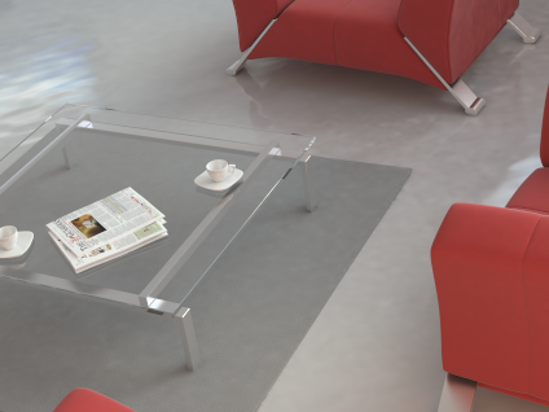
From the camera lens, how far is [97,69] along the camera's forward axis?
18.9 ft

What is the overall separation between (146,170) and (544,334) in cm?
174

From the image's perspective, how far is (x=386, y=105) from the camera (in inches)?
200

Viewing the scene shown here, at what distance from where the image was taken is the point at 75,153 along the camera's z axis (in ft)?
14.7

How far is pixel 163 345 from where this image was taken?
389cm

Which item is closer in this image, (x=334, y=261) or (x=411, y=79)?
(x=334, y=261)

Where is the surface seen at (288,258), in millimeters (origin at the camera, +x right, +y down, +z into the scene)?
(50, 191, 4218)

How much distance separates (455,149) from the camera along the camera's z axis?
4703mm

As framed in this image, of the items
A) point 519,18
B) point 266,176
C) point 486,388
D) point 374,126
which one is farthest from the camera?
point 519,18

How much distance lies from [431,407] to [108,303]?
3.58 ft

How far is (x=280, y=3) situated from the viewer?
5.14 metres

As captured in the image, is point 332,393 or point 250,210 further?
point 250,210

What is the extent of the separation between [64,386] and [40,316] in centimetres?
41

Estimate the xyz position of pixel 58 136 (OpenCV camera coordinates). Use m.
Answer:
(-0.87, -0.28, 4.61)

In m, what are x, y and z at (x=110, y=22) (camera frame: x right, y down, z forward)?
(-0.89, -1.00, 6.22)

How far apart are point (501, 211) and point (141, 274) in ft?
4.10

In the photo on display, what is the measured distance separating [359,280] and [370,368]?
1.52ft

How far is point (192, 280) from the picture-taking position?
370 cm

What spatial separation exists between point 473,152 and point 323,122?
0.71m

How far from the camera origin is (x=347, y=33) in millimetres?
4968

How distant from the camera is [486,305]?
318cm

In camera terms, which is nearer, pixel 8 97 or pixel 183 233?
pixel 183 233

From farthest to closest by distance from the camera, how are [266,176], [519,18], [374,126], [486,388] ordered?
[519,18]
[374,126]
[266,176]
[486,388]
